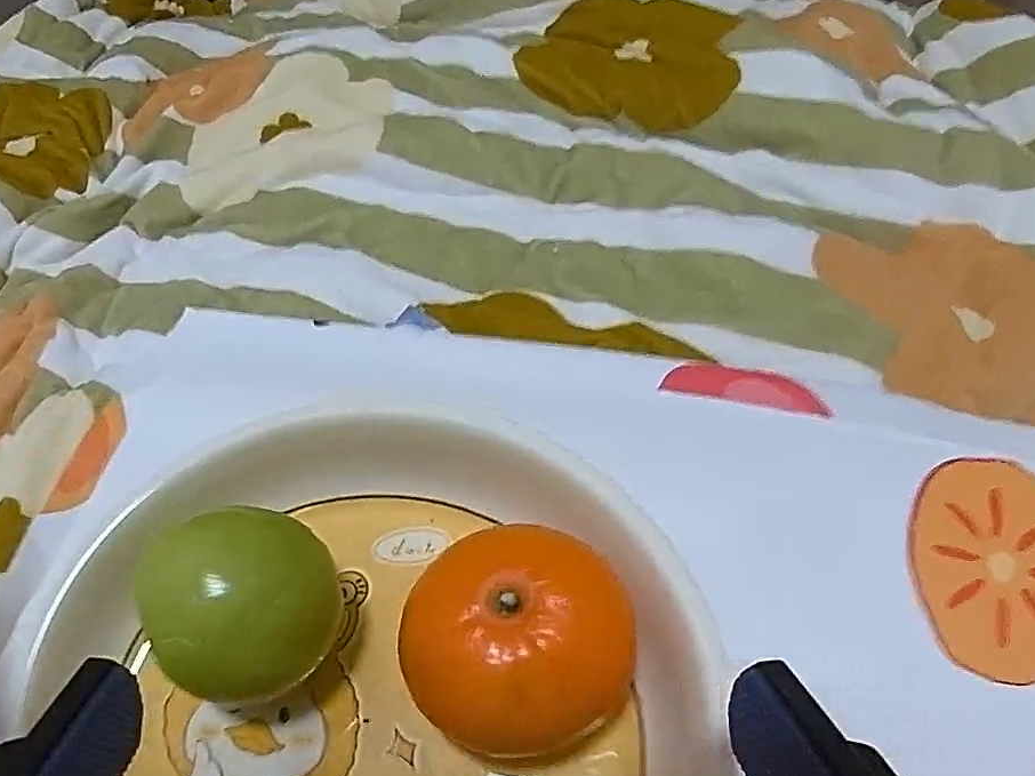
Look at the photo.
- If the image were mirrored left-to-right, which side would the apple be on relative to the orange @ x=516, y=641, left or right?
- Right.
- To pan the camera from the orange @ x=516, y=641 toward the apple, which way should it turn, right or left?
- Left.
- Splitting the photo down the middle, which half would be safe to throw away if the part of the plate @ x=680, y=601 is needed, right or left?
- Left.
